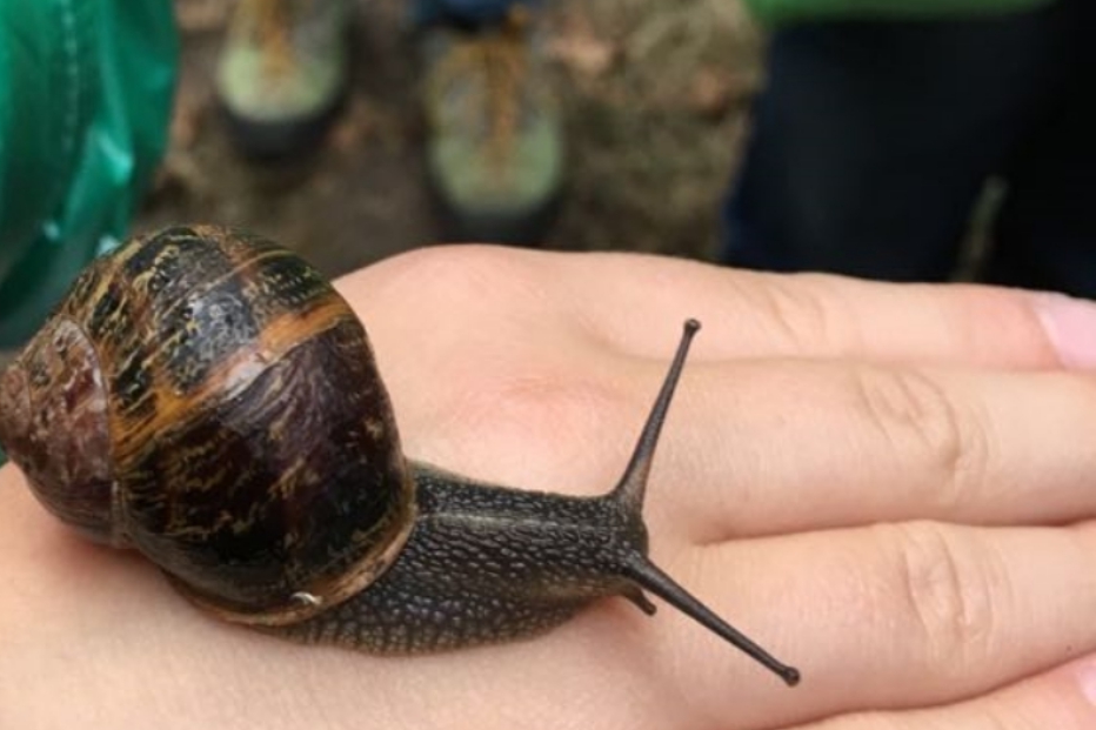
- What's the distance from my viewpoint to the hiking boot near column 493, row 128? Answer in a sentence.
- Seen from the camera, the hiking boot near column 493, row 128 lies at a depth of 215cm.
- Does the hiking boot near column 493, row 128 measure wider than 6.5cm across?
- Yes
